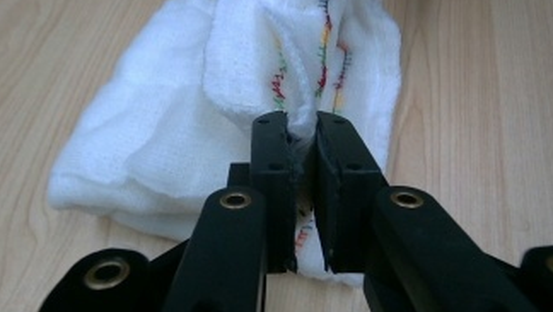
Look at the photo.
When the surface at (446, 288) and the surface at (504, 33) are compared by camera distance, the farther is the surface at (504, 33).
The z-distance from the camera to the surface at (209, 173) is 0.120m.
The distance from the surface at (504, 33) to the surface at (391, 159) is 0.102m.
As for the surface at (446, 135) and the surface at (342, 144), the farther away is the surface at (446, 135).
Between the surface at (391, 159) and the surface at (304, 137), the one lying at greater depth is the surface at (391, 159).
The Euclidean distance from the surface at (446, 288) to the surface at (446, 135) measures 0.130m.
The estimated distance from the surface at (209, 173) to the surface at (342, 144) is 0.048m.
